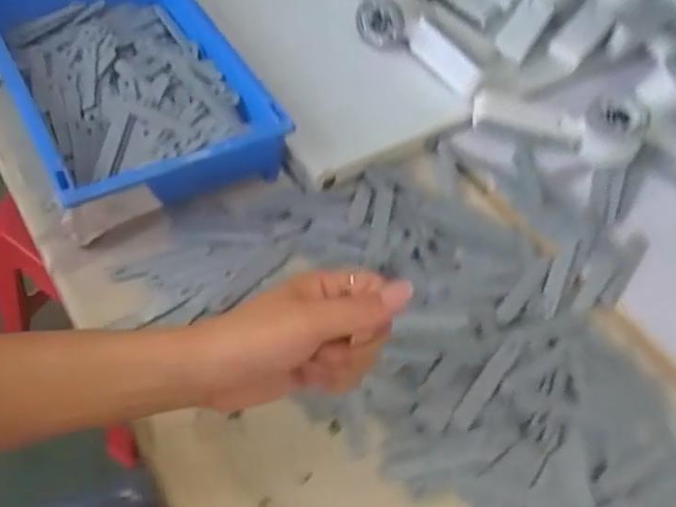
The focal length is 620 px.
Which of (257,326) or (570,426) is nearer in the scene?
(257,326)

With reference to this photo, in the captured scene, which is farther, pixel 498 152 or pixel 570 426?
pixel 498 152

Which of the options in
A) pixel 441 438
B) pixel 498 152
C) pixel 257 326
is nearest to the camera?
pixel 257 326

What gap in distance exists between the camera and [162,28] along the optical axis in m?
0.649

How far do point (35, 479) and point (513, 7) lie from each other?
1078mm

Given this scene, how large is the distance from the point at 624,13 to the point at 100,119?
0.587 metres

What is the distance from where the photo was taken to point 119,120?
544 millimetres

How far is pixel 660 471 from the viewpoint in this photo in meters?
0.497

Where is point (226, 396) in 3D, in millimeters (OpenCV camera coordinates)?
(-66, 84, 359)

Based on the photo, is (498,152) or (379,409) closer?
(379,409)

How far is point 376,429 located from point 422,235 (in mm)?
183

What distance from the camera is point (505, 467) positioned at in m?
0.479

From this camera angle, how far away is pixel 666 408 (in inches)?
20.99

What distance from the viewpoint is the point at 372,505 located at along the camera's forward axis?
453mm

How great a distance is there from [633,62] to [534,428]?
1.584 feet

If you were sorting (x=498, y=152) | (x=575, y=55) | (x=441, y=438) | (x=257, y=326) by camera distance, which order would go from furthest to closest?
1. (x=575, y=55)
2. (x=498, y=152)
3. (x=441, y=438)
4. (x=257, y=326)

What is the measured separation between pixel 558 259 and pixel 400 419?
8.54 inches

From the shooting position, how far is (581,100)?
0.736 metres

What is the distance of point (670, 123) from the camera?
0.704 metres

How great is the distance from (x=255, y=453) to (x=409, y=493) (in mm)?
117

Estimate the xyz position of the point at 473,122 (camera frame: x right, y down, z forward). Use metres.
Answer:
(0.136, -0.134, 0.653)

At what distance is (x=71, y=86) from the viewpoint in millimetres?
561

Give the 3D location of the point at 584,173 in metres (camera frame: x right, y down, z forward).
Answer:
(0.247, -0.082, 0.660)
